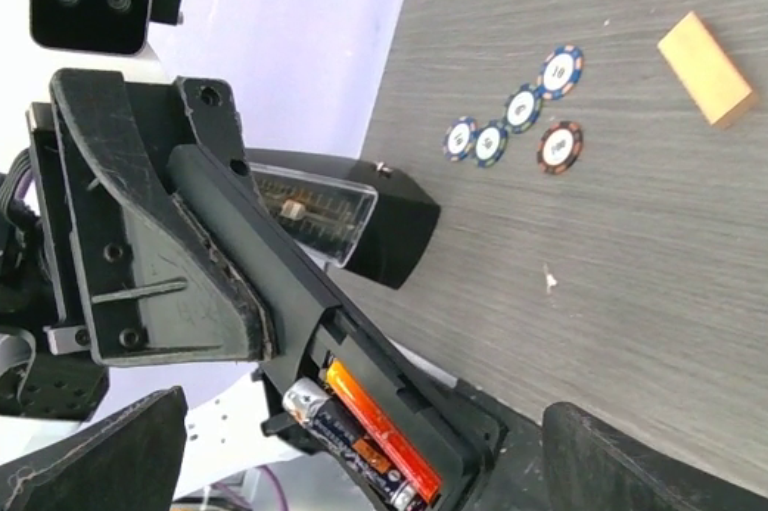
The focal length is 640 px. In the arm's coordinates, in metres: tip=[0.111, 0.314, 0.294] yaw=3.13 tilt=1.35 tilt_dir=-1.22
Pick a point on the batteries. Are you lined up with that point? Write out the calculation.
Batteries: at (372, 429)
Where the gripper would land, going straight down: (364, 414)
Error right in the image ≈ 0.002 m
Error up in the image ≈ -0.004 m
Image right, in the arm's axes = (cos(yaw), sin(yaw)) = (cos(3.13), sin(3.13)) = (-1.000, 0.012)
Image up, in the arm's axes = (-sin(yaw), cos(yaw)) = (-0.012, -1.000)
Move = error right * image right + error up * image up = 0.002 * (-1.000, 0.012) + (-0.004) * (-0.012, -1.000) = (-0.002, 0.004) m
New position = tip + move = (0.111, 0.314) + (-0.002, 0.004) = (0.109, 0.318) m
Distance to move = sqrt((-0.002)^2 + 0.004^2) = 0.004 m
Lined up (within 0.02 m)? 0.004 < 0.02, so yes
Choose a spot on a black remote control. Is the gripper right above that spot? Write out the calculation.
Black remote control: at (404, 395)
Where the gripper would land, going straight down: (364, 414)
Error right in the image ≈ 0.011 m
Error up in the image ≈ 0.003 m
Image right, in the arm's axes = (cos(yaw), sin(yaw)) = (cos(3.13), sin(3.13)) = (-1.000, 0.012)
Image up, in the arm's axes = (-sin(yaw), cos(yaw)) = (-0.012, -1.000)
Move = error right * image right + error up * image up = 0.011 * (-1.000, 0.012) + 0.003 * (-0.012, -1.000) = (-0.011, -0.003) m
New position = tip + move = (0.111, 0.314) + (-0.011, -0.003) = (0.100, 0.311) m
Distance to move = sqrt((-0.011)^2 + (-0.003)^2) = 0.011 m
Lined up (within 0.02 m)? 0.011 < 0.02, so yes
